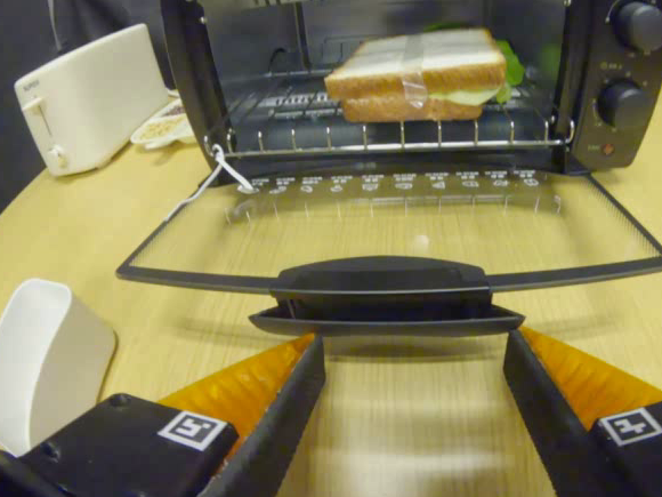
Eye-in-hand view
viewer distance to the sandwich seen at column 417, row 77	16.9 centimetres
estimated depth of the door handle seen at column 382, row 279	13.8 centimetres
range the door handle seen at column 382, row 279 to the sandwich seen at column 417, row 77	12.0 centimetres
estimated depth of the point at column 211, row 128	25.5 centimetres
farther of the point at column 485, row 410 and the point at column 568, row 374	the point at column 485, row 410
est. distance the point at column 120, row 226 to the point at column 101, row 230	2.5 centimetres
distance between the point at column 211, row 128 and the point at column 568, row 374	27.1 centimetres
the point at column 252, row 183 distance to camera	26.4 centimetres
